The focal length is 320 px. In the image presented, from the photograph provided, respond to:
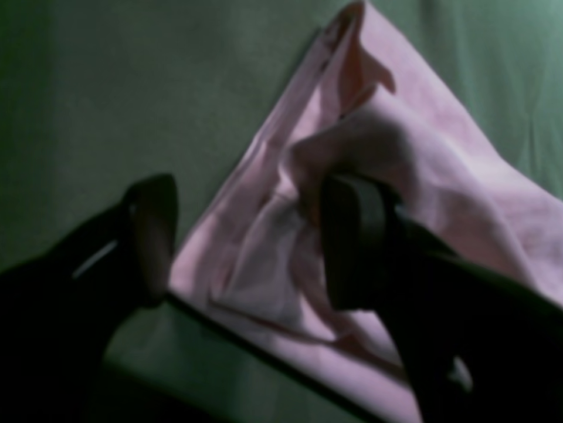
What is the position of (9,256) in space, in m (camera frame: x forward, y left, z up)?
(0.088, 0.082, -0.014)

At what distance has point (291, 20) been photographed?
0.139 metres

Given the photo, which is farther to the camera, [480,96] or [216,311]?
[480,96]

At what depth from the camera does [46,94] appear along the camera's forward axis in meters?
0.094

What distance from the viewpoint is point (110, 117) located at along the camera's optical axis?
0.102 metres

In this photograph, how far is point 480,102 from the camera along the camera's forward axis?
8.03 inches

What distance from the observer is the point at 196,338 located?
115 millimetres

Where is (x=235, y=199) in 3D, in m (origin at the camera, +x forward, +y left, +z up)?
(0.120, 0.018, 0.005)

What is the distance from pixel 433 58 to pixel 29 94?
0.635 ft

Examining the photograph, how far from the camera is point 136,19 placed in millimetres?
107

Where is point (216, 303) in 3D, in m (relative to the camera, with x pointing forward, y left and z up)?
(0.113, 0.024, -0.033)

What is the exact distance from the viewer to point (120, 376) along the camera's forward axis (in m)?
0.102

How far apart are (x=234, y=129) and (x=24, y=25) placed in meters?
0.074

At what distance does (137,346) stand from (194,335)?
2.0 centimetres

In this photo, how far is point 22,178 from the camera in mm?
90

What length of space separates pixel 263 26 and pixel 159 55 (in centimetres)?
4.6

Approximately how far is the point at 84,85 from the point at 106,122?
1.3 centimetres

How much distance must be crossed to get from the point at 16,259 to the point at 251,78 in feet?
0.339

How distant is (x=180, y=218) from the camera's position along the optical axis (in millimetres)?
113

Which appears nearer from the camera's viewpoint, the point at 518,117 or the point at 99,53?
the point at 99,53
